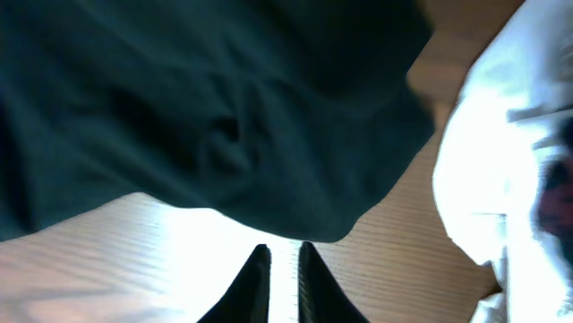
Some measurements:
Q: If you stretched a string from the spot at pixel (158,187) straight to the spot at pixel (92,104), how long would it be?
A) 3.8 cm B) 7.4 cm
A: B
Q: depth of the spot at pixel (561,230)
A) 16.9 cm B) 9.1 cm
A: A
Q: Estimate depth: the spot at pixel (218,183).
A) 14.3 cm B) 21.6 cm C) 32.5 cm D) 9.5 cm
A: B
Q: What's the distance from my viewpoint to the spot at pixel (158,187)?
A) 21.7 cm B) 14.6 cm C) 32.4 cm
A: A
Q: What distance separates the spot at pixel (199,265) from the camera?
A) 43.4 cm B) 148.2 cm C) 23.5 cm D) 80.2 cm
A: C
